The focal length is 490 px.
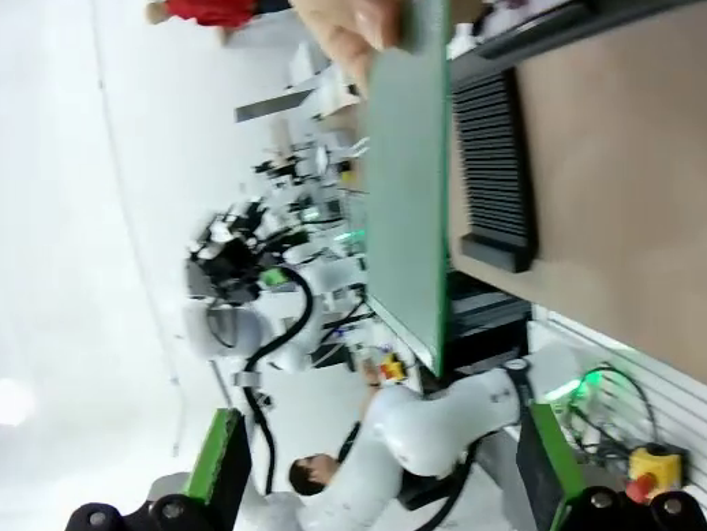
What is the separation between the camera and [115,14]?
3552mm

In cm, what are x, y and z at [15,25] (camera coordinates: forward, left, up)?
(332.4, 307.0, 218.7)

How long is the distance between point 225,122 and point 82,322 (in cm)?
232.8

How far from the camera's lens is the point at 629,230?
0.483 metres

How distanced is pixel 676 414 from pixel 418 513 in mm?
2746

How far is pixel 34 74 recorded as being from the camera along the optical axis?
352.4 centimetres

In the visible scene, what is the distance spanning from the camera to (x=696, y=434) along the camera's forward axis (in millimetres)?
582

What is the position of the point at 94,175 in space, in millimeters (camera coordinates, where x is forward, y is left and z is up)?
(3933, 2309, 811)

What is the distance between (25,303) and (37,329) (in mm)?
284

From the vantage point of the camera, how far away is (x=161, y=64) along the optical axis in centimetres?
378.5

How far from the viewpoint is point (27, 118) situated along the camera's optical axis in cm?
360.6

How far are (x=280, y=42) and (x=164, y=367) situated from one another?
325.7 cm

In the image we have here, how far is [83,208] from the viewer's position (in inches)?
156.55

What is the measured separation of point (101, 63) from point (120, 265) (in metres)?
1.840

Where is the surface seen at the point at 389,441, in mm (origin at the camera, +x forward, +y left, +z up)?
(791, -60, -296)

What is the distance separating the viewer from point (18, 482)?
3.341 m

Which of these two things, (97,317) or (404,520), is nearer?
(404,520)

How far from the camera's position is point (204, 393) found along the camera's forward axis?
4763 millimetres

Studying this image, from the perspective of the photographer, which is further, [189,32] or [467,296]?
[189,32]

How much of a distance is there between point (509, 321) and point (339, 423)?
237.1 centimetres

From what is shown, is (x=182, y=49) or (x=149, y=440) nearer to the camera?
(x=182, y=49)

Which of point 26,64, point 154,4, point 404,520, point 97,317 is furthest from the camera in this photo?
point 97,317

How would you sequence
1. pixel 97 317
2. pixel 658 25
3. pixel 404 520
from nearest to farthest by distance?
pixel 658 25, pixel 404 520, pixel 97 317
